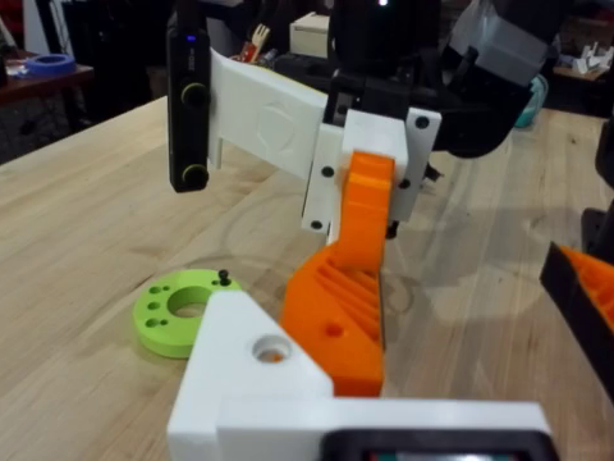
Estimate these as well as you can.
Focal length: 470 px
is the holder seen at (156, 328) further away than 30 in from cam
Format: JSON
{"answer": false}

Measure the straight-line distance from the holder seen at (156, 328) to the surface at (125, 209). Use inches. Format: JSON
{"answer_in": 8.5}

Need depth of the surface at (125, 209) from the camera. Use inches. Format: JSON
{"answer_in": 21.0}

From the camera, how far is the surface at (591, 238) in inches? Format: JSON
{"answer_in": 19.0}

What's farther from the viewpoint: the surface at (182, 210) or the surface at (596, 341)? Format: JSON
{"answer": "surface at (182, 210)"}

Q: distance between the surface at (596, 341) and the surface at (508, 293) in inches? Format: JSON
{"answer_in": 13.4}

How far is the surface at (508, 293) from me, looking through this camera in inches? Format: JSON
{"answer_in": 16.7}

